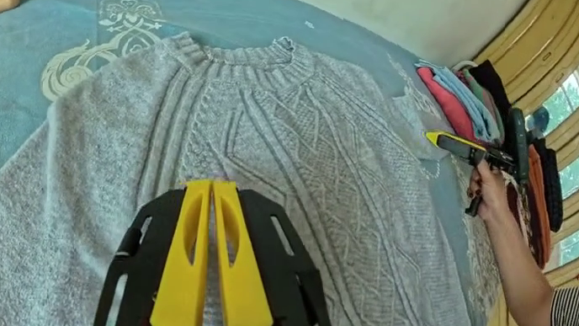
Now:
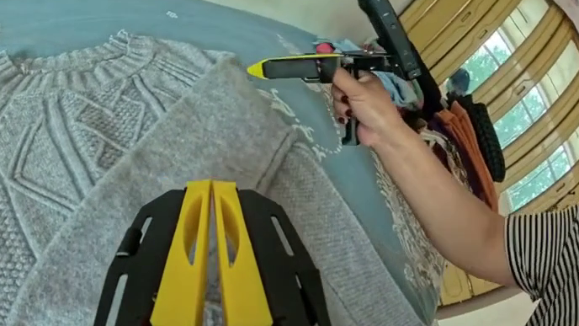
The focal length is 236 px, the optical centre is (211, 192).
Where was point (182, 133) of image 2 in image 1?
[347, 142]
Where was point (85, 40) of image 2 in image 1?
[250, 38]
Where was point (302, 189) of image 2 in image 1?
[417, 205]
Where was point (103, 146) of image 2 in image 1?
[298, 142]
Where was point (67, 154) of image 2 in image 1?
[272, 144]
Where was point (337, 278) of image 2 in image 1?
[430, 283]
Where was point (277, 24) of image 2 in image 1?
[384, 41]
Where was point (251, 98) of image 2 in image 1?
[387, 117]
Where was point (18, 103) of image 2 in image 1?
[217, 87]
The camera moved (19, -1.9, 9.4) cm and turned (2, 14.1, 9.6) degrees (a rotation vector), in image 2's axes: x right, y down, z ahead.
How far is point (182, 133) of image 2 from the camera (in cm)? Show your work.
Match in image 1: (347, 142)
Lens distortion: too large to triangulate
Depth by eye ≈ 37.9 cm
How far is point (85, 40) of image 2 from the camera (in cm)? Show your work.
Match in image 1: (250, 38)
Lens distortion: too large to triangulate
Depth by eye ≈ 40.7 cm
